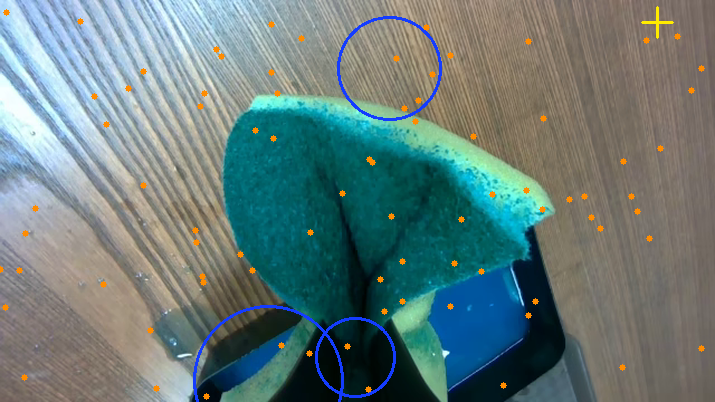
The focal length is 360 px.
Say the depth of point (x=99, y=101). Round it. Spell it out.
eight inches
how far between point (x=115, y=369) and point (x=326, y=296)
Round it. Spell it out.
ten inches
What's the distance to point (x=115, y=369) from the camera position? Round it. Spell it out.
ten inches
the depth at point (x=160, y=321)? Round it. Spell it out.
ten inches
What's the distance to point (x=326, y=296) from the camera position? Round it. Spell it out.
three inches
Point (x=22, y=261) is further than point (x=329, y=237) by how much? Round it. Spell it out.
five inches
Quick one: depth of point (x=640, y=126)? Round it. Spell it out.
thirteen inches
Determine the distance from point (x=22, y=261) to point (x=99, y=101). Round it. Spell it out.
four inches
